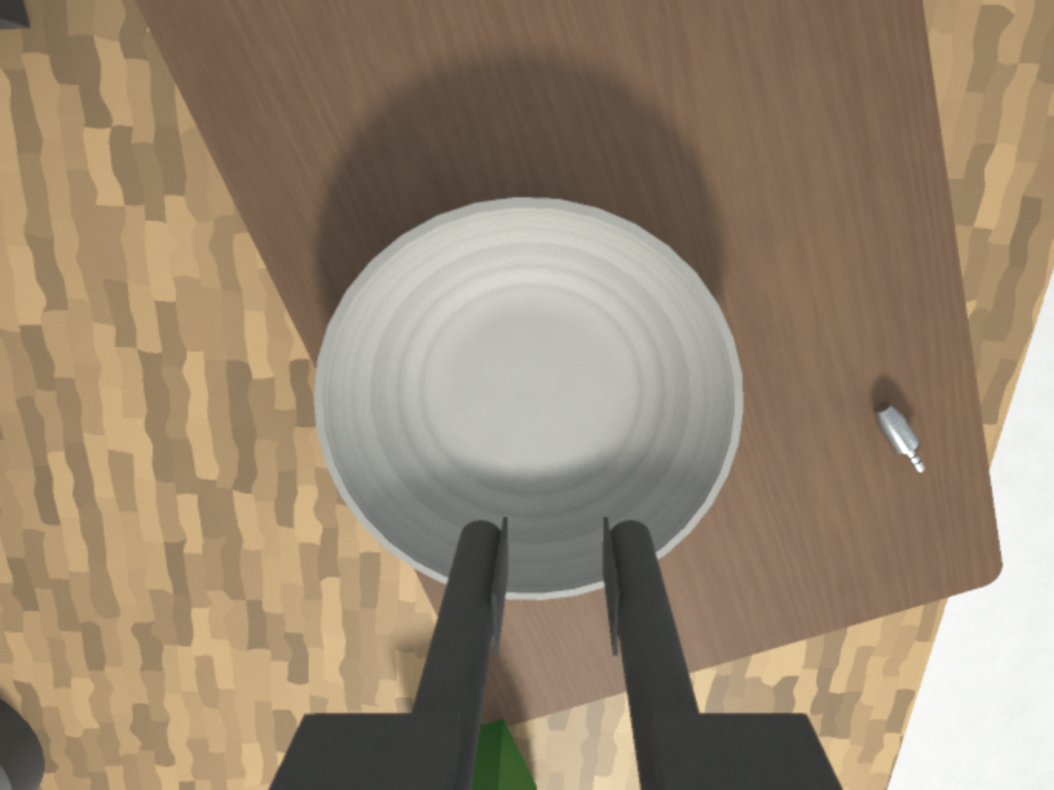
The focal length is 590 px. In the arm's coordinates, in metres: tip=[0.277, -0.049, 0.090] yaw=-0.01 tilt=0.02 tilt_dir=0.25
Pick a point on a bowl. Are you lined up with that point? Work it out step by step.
Bowl: pixel (528, 391)
Where the gripper would land: (549, 382)
Error right in the image ~ -0.008 m
Error up in the image ~ -0.003 m
Image right, in the arm's axes = (cos(yaw), sin(yaw)) = (cos(-0.01), sin(-0.01)) = (1.000, -0.010)
Image up, in the arm's axes = (-sin(yaw), cos(yaw)) = (0.010, 1.000)
Move = error right * image right + error up * image up = -0.008 * (1.000, -0.010) + (-0.003) * (0.010, 1.000) = (-0.008, -0.003) m
Goal = tip + move = (0.277, -0.049) + (-0.008, -0.003) = (0.269, -0.052) m
Length of the move = sqrt((-0.008)**2 + (-0.003)**2) = 0.009 m
Lined up (within 0.02 m)? 0.009 < 0.02, so yes
